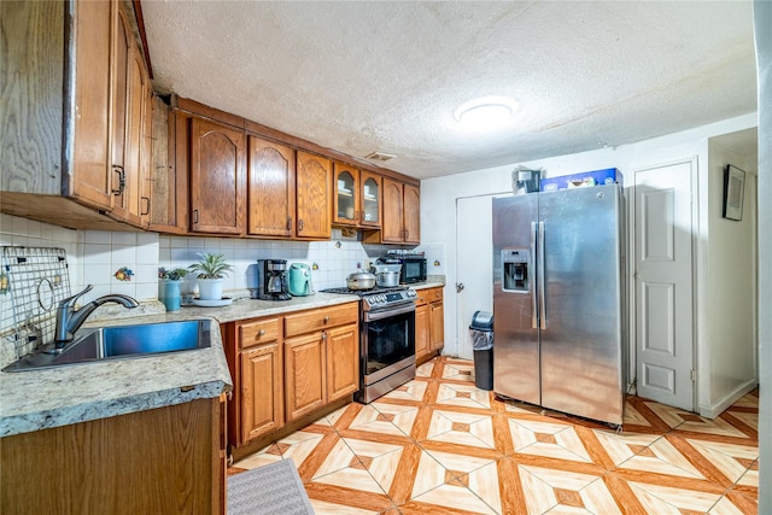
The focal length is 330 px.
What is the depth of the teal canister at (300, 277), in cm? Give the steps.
Opposite edges: (300, 262), (300, 296)
Physical size ≈ 27.3 cm
Apparent size = 296 − 262 = 34 px
Distance from the camera = focal length × physical size / apparent size = 330 × 27.3 / 34 = 265.0 cm
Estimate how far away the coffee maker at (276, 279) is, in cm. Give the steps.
Opposite edges: (274, 259), (274, 300)
Physical size ≈ 31.9 cm
Apparent size = 300 − 259 = 41 px
Distance from the camera = focal length × physical size / apparent size = 330 × 31.9 / 41 = 256.8 cm
